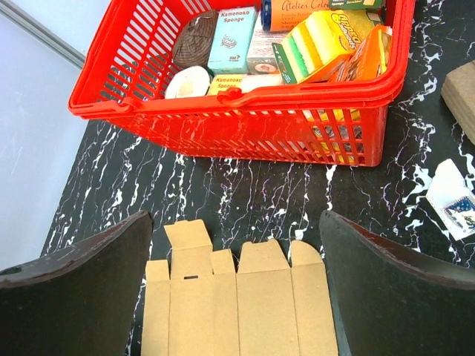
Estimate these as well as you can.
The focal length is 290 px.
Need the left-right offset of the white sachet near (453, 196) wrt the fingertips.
right: 27.3 cm
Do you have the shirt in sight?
no
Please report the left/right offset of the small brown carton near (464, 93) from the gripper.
right: 28.3 cm
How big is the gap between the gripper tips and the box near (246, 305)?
roughly 34.6 cm
